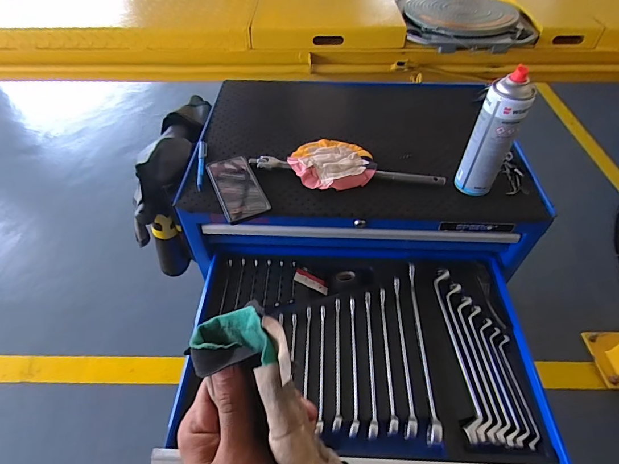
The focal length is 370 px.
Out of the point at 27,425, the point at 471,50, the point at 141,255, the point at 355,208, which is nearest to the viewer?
the point at 355,208

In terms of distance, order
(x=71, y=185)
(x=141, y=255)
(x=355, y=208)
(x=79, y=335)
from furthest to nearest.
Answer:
(x=71, y=185)
(x=141, y=255)
(x=79, y=335)
(x=355, y=208)

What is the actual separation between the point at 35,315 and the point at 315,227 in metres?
1.509

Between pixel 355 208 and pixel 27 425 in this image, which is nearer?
pixel 355 208

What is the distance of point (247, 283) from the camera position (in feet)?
2.406

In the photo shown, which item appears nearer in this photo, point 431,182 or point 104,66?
point 431,182

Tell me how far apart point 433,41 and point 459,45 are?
70mm

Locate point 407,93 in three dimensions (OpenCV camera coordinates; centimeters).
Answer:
(19.2, -27.1, 72.2)

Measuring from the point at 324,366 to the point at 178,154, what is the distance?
49.6 centimetres

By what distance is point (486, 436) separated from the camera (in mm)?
547

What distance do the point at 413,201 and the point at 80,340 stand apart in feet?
4.807

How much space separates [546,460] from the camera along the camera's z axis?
53.3cm

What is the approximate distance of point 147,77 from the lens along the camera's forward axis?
3.582ft

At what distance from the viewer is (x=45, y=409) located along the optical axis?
1282mm

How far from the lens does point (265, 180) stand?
678 mm

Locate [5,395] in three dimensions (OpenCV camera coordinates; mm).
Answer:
(-1079, 582, 1313)

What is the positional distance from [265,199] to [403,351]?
0.354 meters

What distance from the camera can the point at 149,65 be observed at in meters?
1.060

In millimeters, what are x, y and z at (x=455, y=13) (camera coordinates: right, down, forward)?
(396, -592, 1003)

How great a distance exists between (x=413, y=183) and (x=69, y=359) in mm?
1473

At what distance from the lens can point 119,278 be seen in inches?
63.55

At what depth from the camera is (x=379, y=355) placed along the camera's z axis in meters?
0.633

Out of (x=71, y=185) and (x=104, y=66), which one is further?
(x=71, y=185)
